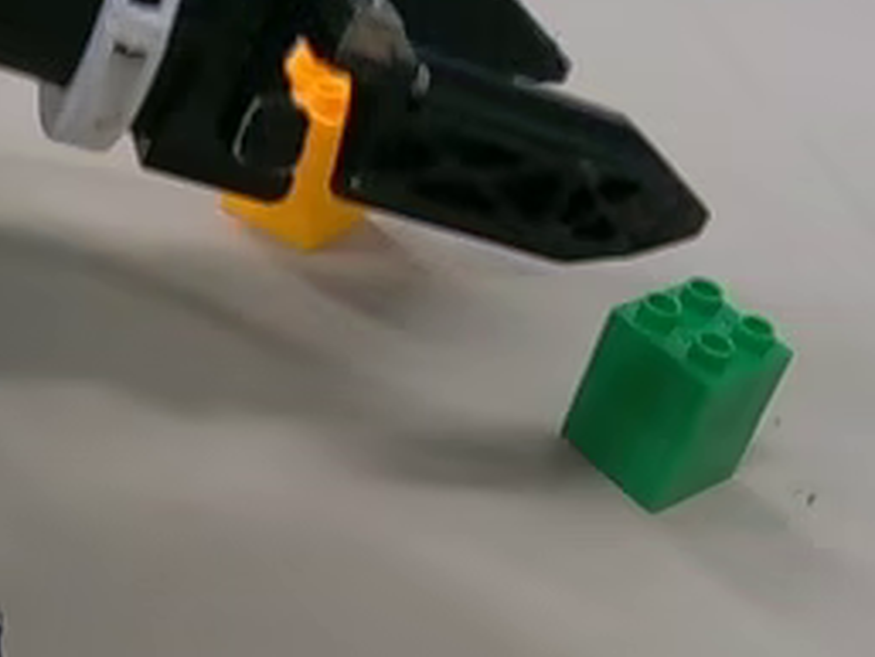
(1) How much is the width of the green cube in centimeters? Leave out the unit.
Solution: 4.0
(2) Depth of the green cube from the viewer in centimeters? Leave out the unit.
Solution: 27.9
